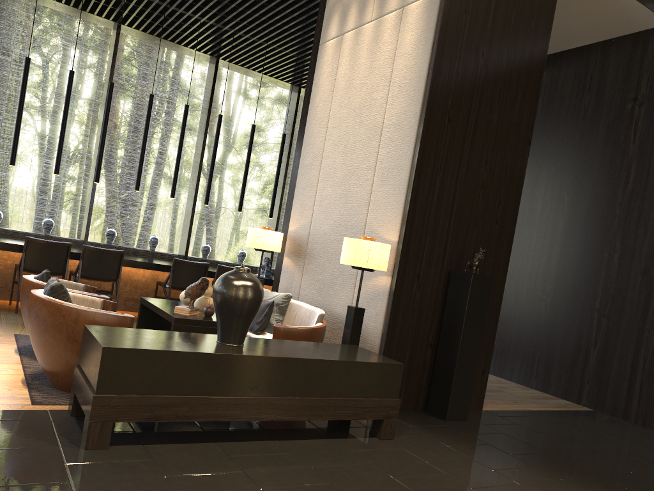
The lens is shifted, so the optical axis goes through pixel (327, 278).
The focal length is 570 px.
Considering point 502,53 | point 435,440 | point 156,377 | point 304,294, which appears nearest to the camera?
point 156,377

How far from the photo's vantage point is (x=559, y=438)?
460cm

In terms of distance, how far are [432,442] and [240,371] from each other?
60.4 inches

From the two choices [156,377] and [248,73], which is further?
[248,73]

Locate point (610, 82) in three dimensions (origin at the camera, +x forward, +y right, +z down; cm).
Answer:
(647, 324, -225)

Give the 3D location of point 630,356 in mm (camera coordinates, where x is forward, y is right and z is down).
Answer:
(5880, 3158, 804)

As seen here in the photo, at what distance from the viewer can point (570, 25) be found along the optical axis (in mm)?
6390

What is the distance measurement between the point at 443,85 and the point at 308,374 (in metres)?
2.59

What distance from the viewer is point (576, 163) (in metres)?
6.70

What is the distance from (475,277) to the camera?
178 inches

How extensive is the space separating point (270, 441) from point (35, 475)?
1315 mm

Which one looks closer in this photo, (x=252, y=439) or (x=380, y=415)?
(x=252, y=439)

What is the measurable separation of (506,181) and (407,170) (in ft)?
3.35

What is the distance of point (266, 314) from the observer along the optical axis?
5113mm

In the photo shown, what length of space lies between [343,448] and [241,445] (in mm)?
643

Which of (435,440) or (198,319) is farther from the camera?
(198,319)

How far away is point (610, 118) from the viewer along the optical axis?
6409 mm

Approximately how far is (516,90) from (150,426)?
400cm

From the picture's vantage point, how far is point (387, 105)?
4915mm

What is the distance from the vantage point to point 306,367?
134 inches

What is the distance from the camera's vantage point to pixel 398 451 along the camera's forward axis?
3.57 m

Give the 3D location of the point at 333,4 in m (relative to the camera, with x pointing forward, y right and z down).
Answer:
(5.94, 0.07, -2.89)

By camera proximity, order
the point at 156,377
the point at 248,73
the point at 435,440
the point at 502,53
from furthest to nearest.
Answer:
the point at 248,73 > the point at 502,53 > the point at 435,440 > the point at 156,377
